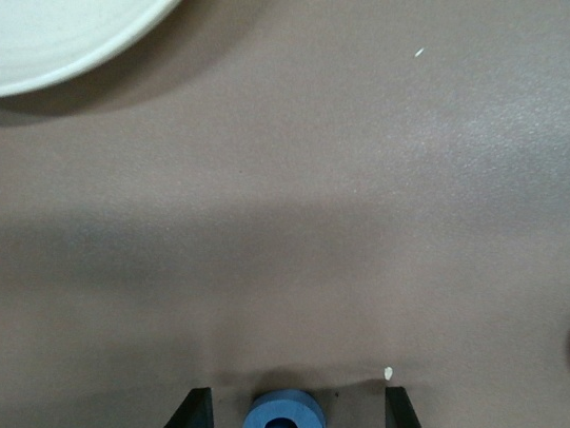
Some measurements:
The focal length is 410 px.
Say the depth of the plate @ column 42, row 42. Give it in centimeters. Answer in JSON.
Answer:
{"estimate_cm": 13.6}
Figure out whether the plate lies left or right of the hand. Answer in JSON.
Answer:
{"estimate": "left"}
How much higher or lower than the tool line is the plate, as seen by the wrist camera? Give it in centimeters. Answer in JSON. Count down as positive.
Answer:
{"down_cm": -13.3}
